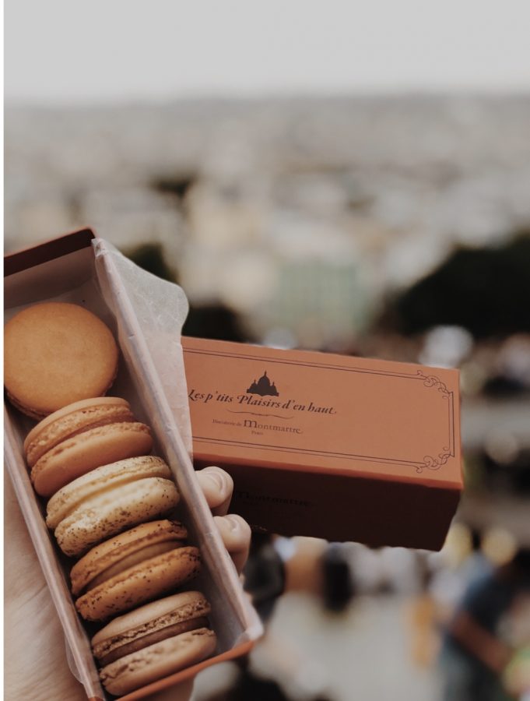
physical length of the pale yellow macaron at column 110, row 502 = 4.4 centimetres
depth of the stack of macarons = 32.1 centimetres
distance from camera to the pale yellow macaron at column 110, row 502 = 32.0 centimetres
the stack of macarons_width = 4.4 centimetres
